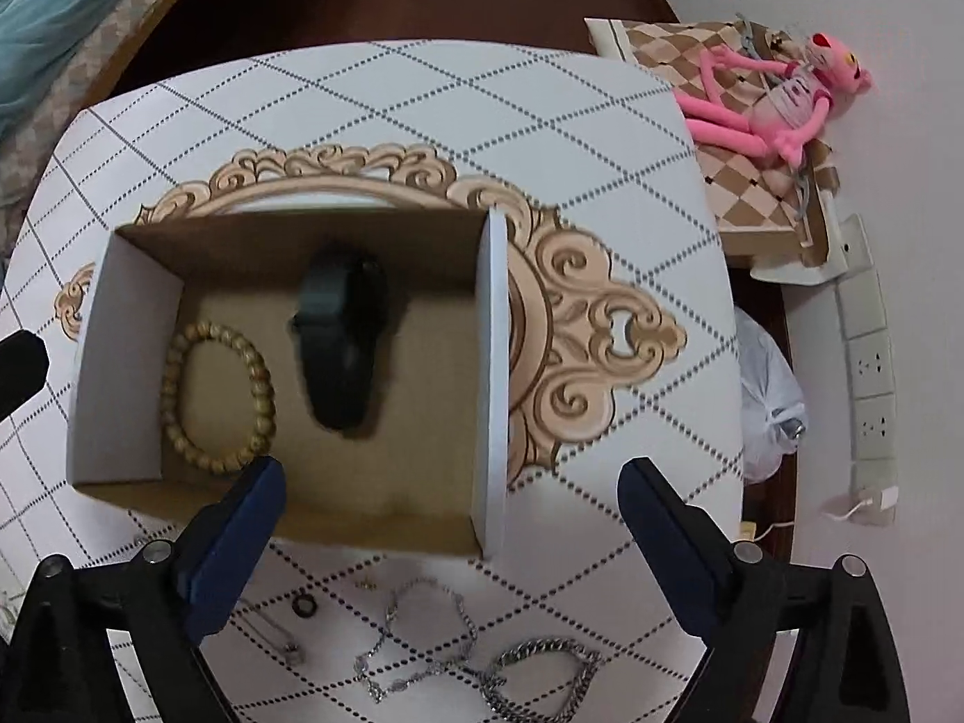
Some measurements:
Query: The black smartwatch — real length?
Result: It's about 75 mm long.
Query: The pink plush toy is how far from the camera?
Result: I'd say 501 mm.
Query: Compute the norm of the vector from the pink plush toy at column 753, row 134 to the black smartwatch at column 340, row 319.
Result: Roughly 707 mm in a straight line.
